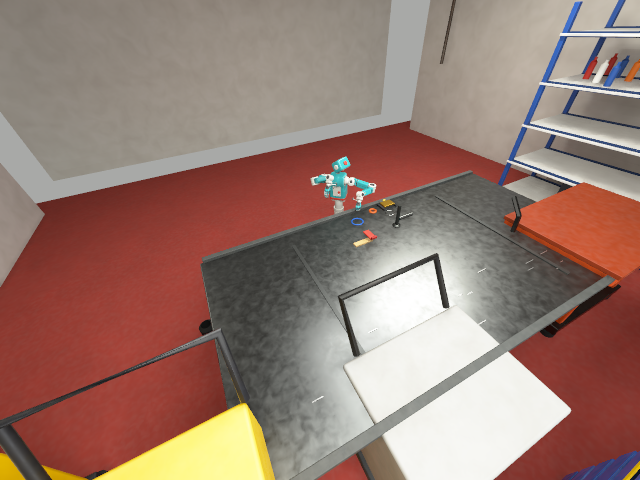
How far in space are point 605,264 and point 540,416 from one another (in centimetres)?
139.2

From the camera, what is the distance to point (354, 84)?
7.77m

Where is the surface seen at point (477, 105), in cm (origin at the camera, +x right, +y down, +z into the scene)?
(333.0, -284.3, 554.8)

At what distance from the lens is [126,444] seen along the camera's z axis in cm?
206.1

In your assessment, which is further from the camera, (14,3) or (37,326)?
(14,3)

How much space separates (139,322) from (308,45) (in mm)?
7169

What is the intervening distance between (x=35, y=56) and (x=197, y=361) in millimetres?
6502

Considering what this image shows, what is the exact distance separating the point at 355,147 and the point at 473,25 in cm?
317.4

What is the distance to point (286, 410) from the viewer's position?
1373 mm

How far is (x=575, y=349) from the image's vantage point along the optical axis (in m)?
2.45

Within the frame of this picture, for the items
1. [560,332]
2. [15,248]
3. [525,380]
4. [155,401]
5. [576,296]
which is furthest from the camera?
[15,248]

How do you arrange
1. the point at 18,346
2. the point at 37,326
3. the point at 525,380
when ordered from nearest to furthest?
the point at 525,380
the point at 18,346
the point at 37,326

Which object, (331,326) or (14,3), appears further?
(14,3)

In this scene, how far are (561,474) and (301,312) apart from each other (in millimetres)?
2104

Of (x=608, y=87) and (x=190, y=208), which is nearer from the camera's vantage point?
(x=608, y=87)

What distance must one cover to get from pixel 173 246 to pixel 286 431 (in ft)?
11.22

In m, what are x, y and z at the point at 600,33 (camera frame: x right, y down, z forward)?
(3.003, -2.211, 2.809)

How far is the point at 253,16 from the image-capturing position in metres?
5.88

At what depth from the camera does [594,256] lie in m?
1.99

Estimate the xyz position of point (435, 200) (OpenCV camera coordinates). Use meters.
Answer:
(1.253, -0.429, 2.848)

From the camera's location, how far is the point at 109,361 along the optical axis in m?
2.59

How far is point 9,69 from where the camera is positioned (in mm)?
4777

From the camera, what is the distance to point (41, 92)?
201.08 inches
